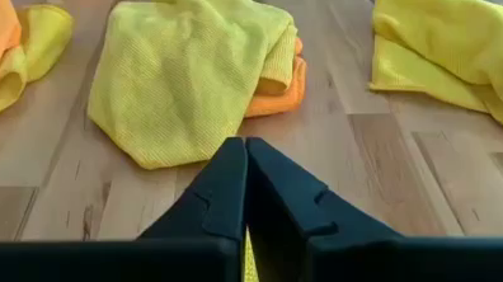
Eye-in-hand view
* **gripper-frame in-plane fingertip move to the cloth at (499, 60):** Right 21 cm / down 4 cm.
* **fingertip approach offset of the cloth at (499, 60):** 20 cm.
